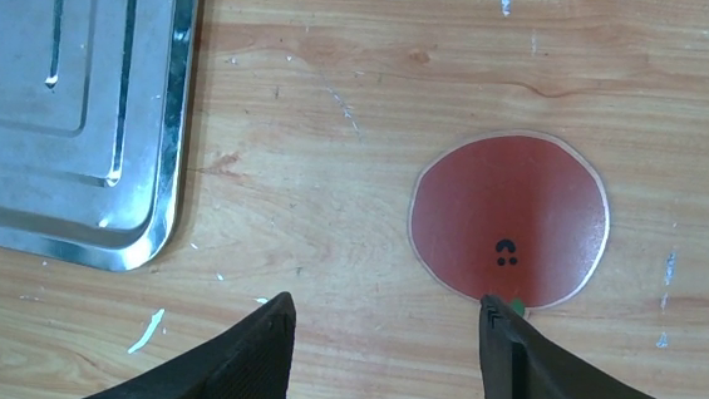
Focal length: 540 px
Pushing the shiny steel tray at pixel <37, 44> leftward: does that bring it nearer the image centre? no
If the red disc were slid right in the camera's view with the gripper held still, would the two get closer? no
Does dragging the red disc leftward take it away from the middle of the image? no
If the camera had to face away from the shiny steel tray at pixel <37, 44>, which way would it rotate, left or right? right
